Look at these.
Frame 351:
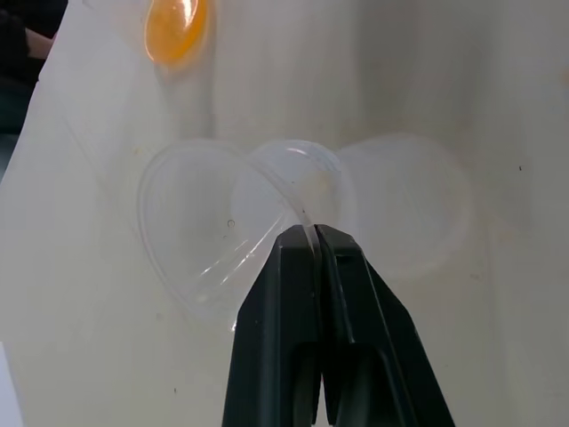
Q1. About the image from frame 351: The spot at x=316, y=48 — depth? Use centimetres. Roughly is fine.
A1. That's 23 cm.

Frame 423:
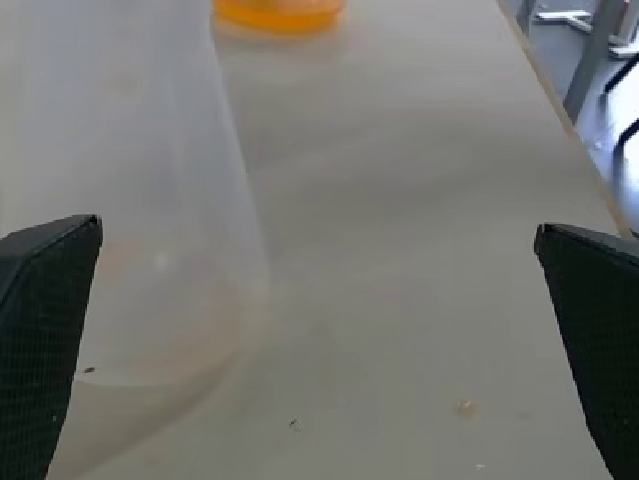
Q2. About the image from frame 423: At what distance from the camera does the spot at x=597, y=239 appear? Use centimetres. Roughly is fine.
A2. That's 9 cm.

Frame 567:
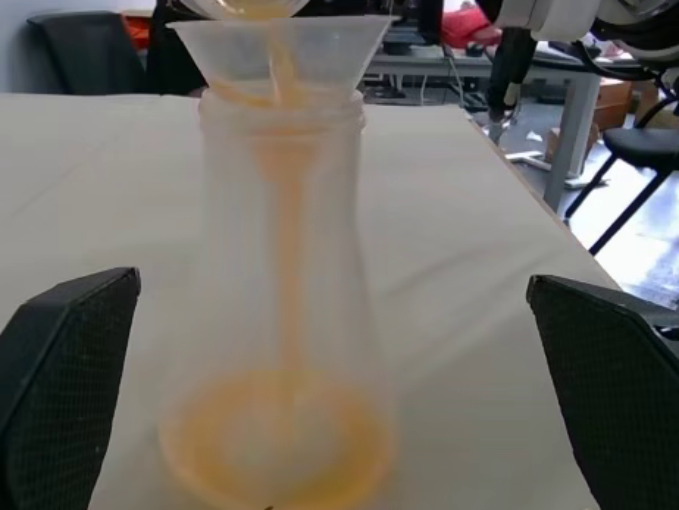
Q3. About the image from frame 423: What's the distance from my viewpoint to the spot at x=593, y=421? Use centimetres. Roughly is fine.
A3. Around 9 cm.

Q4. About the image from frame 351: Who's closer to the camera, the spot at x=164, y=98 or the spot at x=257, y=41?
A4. The spot at x=257, y=41 is closer to the camera.

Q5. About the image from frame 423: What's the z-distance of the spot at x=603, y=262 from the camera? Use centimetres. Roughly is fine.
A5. The spot at x=603, y=262 sits about 9 cm away.

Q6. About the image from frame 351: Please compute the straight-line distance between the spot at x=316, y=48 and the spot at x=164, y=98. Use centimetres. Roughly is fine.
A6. About 16 cm apart.

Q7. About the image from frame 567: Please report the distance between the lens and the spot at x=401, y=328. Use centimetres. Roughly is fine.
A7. 29 cm.

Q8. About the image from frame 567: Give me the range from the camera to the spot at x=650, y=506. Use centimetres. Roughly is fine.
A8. I'd estimate 7 cm.

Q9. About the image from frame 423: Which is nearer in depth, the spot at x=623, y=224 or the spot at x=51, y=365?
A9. That's the spot at x=51, y=365.

